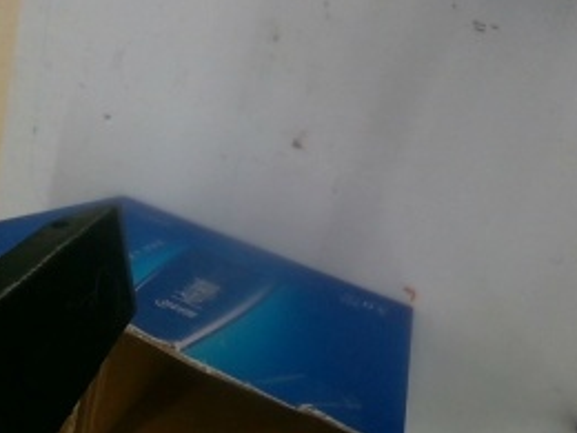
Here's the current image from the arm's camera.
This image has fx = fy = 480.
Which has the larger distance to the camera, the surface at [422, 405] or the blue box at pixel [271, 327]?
surface at [422, 405]

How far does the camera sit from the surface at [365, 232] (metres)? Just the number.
0.346

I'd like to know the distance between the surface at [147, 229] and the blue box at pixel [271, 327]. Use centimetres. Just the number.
13.0

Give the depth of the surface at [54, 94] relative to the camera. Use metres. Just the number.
0.391

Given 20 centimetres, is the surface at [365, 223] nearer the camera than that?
No

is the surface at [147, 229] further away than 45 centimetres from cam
No

